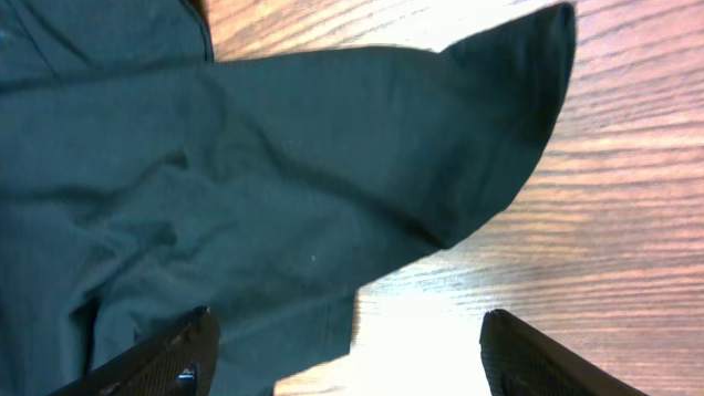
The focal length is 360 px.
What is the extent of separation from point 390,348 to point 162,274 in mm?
188

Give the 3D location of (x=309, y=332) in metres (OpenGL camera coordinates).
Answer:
(-0.032, -0.100, -0.265)

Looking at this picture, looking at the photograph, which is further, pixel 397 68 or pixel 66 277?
pixel 66 277

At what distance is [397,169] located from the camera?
22.2 cm

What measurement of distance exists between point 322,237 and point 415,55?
129 millimetres

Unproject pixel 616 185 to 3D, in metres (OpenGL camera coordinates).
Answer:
(0.142, 0.007, -0.192)

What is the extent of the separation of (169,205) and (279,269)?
97 millimetres

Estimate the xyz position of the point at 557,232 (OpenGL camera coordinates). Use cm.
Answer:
(11.8, -2.0, -20.5)

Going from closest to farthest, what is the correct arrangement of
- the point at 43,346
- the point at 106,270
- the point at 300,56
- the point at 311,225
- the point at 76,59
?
the point at 300,56
the point at 311,225
the point at 76,59
the point at 106,270
the point at 43,346

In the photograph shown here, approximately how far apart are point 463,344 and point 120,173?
0.927 ft

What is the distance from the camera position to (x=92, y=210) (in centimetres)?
29.0

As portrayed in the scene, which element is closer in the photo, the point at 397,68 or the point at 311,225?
the point at 397,68

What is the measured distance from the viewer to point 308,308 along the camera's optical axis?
0.261 metres

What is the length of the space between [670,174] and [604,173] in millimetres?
29

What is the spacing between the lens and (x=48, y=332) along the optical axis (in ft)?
1.072

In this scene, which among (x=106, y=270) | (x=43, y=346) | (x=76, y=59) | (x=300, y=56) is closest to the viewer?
(x=300, y=56)

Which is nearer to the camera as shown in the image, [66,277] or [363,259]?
[363,259]

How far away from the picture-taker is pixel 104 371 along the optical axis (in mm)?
60

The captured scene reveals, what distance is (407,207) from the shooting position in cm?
22.4

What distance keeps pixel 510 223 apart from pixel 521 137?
0.050 m

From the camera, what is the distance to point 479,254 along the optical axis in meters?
0.220

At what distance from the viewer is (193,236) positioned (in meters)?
0.272

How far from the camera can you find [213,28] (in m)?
0.240
